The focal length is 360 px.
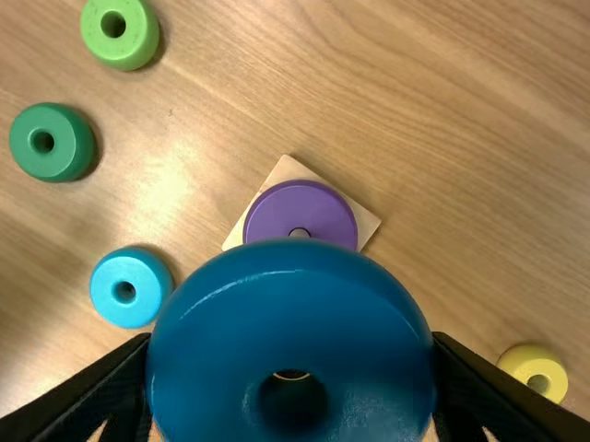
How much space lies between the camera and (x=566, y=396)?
285mm

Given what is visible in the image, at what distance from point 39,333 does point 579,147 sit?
0.45 metres

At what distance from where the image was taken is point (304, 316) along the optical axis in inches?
3.06

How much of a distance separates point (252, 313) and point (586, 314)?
1.031 ft

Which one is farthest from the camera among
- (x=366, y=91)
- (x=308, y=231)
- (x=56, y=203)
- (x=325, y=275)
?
(x=56, y=203)

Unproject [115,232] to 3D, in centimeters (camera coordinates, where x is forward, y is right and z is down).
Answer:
(28.3, -13.8, 0.8)

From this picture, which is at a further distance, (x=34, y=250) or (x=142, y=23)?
(x=34, y=250)

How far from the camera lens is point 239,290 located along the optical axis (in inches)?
3.01

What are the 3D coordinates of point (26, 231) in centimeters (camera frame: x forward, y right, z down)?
(28.7, -21.3, 0.7)

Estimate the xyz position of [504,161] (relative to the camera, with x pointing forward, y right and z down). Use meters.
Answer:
(0.261, 0.159, -0.045)

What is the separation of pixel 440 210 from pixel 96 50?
0.892ft

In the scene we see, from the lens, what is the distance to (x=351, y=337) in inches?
3.11

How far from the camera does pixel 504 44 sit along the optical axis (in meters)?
0.25

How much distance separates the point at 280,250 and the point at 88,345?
0.954 ft

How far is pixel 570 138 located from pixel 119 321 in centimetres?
36.1

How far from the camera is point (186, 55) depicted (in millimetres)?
262

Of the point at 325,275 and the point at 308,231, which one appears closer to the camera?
the point at 325,275

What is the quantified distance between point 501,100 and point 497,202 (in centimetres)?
7.3

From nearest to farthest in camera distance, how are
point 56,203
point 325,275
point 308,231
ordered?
point 325,275, point 308,231, point 56,203

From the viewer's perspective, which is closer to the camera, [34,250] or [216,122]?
[216,122]

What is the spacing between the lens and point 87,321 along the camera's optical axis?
0.29 m

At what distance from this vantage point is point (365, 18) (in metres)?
0.25

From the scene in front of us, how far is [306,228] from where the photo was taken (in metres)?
0.23
